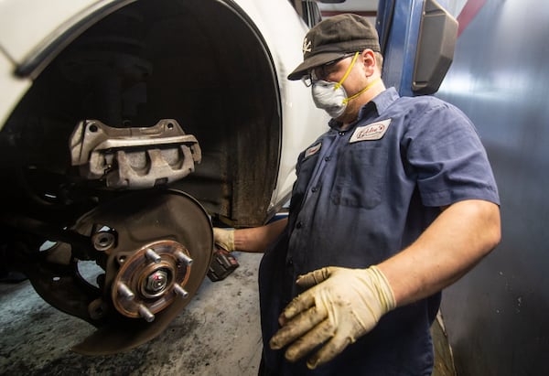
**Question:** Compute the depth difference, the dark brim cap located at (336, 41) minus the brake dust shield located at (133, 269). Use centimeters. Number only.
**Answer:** 19.1

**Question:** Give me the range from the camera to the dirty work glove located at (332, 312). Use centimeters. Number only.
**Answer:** 60.1

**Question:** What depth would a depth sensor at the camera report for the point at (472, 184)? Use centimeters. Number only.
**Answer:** 64.9

